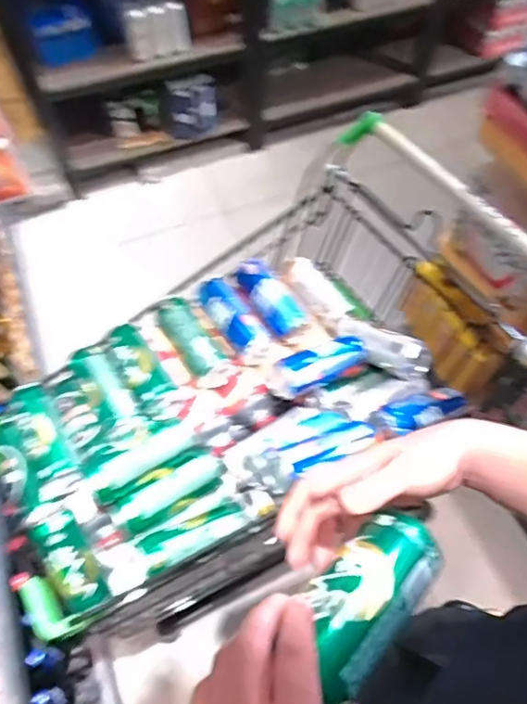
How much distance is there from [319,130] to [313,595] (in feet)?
8.224

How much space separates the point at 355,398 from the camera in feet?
2.783

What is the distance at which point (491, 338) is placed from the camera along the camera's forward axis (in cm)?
81.5

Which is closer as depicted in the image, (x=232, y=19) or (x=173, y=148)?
(x=232, y=19)

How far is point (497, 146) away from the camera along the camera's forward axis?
3.928 feet

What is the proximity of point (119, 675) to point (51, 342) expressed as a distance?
1555 mm

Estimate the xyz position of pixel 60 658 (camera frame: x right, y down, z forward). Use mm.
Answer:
(-423, 638, 1109)

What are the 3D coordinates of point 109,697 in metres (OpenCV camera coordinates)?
(-0.339, 0.759, 1.170)

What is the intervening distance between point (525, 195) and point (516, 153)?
0.279ft

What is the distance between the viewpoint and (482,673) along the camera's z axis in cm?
34.9

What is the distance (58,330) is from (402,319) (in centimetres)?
158.8

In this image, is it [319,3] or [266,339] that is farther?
[319,3]

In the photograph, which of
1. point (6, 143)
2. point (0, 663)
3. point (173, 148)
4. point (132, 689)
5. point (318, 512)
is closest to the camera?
point (318, 512)

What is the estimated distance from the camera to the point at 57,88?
2021 mm

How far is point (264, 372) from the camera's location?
2.953 feet

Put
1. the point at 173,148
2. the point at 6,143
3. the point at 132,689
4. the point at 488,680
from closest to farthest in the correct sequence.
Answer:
1. the point at 488,680
2. the point at 132,689
3. the point at 6,143
4. the point at 173,148

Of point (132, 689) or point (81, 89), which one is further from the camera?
point (81, 89)

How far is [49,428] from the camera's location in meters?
0.809

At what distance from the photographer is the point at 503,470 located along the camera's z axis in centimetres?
42.6

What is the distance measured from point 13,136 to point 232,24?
0.959 metres

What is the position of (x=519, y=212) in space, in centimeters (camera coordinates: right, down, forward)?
(56.7, -30.8, 118.1)

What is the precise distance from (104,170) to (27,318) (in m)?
0.921

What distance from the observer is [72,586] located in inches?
28.80
